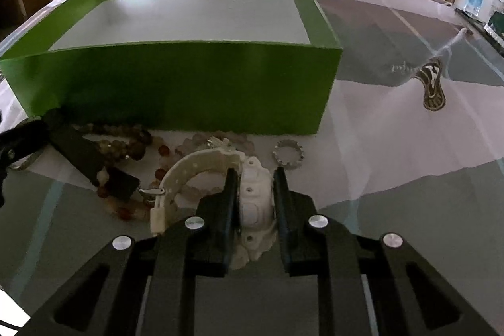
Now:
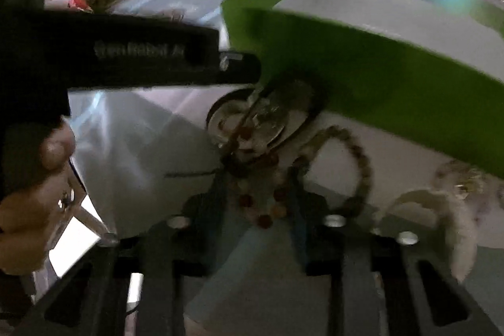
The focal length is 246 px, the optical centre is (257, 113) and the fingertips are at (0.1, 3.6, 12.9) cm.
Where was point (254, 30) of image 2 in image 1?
[32, 76]
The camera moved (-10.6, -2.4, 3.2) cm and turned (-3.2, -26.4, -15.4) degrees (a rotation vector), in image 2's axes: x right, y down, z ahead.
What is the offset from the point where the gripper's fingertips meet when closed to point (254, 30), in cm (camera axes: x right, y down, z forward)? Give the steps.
In image 1: (32, 76)
Lens distortion: too large to triangulate
Depth ≈ 17.2 cm
Right of the camera ≈ -0.2 cm
Down from the camera ≈ -6.0 cm
Offset = (right, down, depth) − fingertips = (-0.2, -6.0, 17.2) − (0.1, 3.6, 12.9) = (-0.3, -9.6, 4.3) cm
Between the fingers? no
